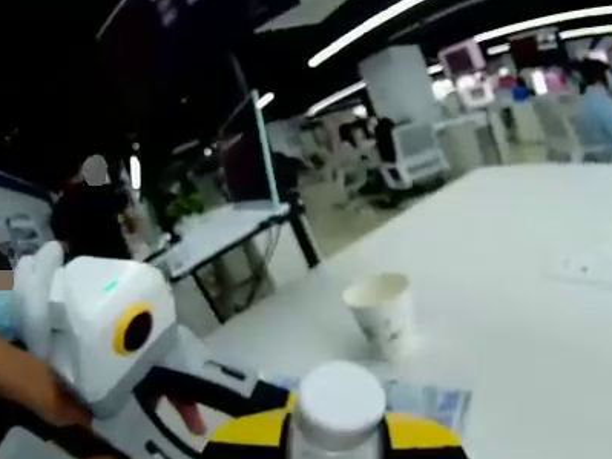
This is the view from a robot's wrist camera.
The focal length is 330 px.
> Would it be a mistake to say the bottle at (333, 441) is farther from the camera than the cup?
yes
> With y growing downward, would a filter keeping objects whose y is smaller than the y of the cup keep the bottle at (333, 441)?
no
